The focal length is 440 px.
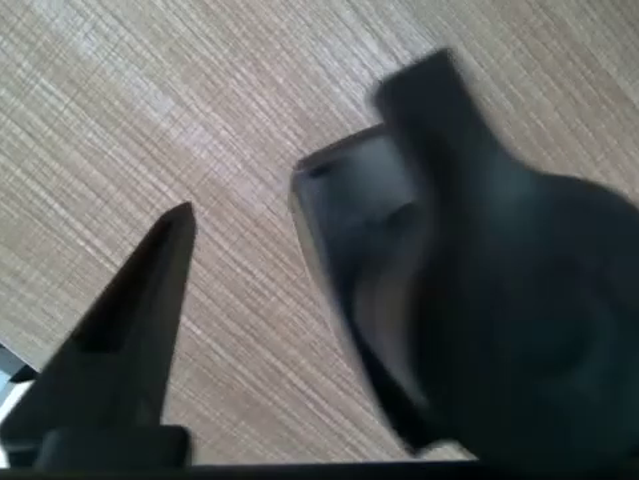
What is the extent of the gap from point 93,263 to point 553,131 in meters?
0.193

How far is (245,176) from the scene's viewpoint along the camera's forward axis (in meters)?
0.171

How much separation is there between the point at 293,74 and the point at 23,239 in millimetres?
125

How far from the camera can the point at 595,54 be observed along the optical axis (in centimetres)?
17.5

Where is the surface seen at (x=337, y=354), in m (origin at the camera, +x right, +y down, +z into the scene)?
(0.008, 0.050, 0.193)

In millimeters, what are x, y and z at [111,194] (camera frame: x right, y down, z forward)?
(-82, -18, 167)

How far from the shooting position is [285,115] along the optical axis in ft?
0.551

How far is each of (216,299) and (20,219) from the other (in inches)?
3.28

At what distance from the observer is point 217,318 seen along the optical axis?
183 millimetres

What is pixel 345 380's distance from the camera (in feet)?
0.646

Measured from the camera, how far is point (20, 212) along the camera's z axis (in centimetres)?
16.5

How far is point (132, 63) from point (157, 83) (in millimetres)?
11

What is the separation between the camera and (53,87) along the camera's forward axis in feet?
0.515

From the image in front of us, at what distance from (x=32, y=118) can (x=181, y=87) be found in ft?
0.189

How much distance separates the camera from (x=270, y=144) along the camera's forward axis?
16.9cm

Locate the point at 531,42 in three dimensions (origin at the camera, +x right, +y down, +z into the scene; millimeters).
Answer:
(82, -76, 171)

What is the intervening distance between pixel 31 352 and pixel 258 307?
10.0 cm

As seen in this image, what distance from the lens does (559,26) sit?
0.171 meters
